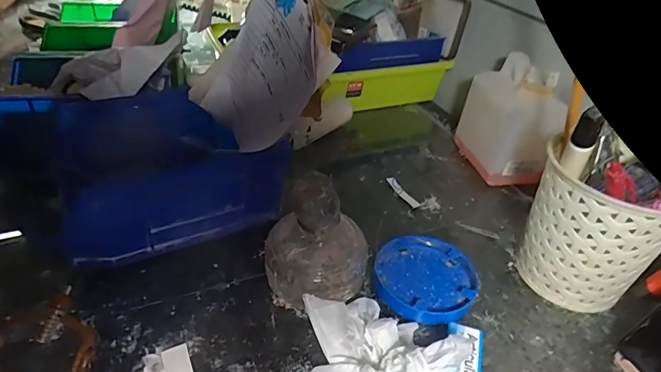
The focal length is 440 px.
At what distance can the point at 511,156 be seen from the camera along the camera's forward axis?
0.44 m

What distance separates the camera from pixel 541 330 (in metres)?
0.33

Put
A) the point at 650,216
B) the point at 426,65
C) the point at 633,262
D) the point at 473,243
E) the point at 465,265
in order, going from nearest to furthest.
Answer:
the point at 650,216 < the point at 633,262 < the point at 465,265 < the point at 473,243 < the point at 426,65

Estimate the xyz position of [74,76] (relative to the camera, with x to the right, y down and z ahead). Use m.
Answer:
(-0.237, -0.102, 0.404)

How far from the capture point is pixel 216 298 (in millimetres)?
327

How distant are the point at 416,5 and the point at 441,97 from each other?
13.1cm

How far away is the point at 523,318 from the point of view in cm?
33.4

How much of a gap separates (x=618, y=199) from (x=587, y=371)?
0.12m

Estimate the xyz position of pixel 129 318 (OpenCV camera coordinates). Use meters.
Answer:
(-0.142, 0.093, 0.308)

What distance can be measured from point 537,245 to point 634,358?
9.5 centimetres

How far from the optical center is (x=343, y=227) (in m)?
0.31

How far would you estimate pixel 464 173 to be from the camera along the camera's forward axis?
0.49 metres

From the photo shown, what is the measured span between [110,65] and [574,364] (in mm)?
434

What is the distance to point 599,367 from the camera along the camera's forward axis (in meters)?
0.30

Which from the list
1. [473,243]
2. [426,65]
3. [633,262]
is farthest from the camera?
[426,65]

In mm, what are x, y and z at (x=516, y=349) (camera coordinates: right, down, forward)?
(131, 116, 309)

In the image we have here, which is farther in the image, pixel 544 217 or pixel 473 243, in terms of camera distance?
pixel 473 243

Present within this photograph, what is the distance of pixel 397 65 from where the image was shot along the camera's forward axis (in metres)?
0.56

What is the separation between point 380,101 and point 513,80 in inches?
7.37

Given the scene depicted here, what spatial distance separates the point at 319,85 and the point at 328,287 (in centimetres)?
13.7

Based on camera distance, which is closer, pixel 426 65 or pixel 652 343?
pixel 652 343

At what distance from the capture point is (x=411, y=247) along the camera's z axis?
378 millimetres

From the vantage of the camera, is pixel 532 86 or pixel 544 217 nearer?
pixel 544 217
